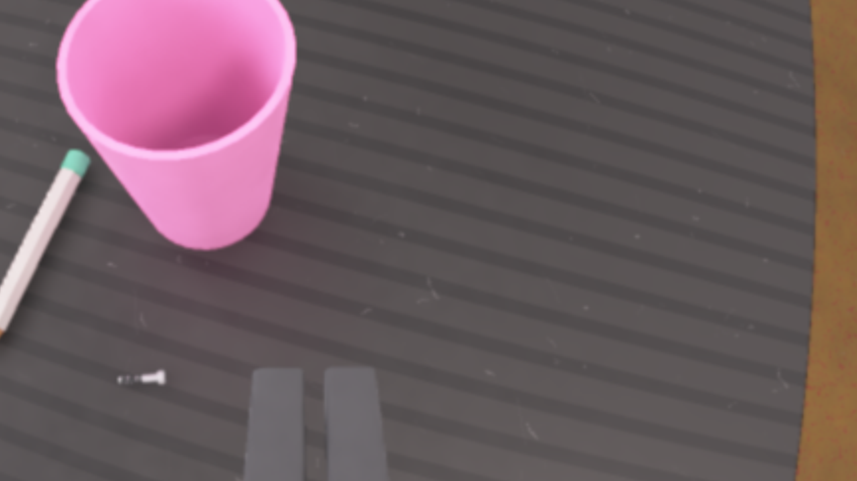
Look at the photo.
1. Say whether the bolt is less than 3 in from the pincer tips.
no
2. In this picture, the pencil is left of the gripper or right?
left
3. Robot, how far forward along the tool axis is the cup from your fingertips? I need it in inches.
8 in
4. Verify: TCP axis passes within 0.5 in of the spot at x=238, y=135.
no
